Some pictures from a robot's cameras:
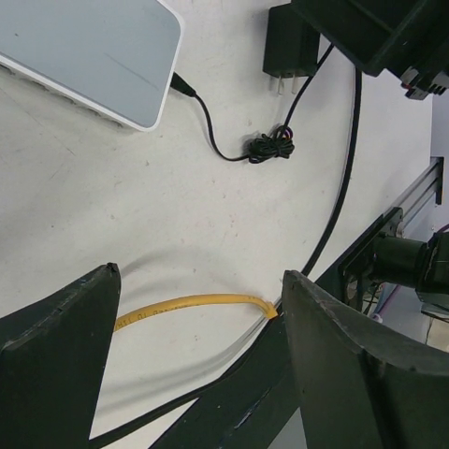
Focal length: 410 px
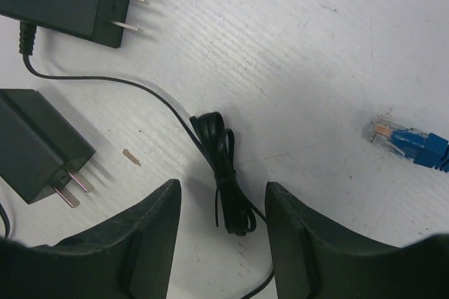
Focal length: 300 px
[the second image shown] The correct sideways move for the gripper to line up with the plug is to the left.
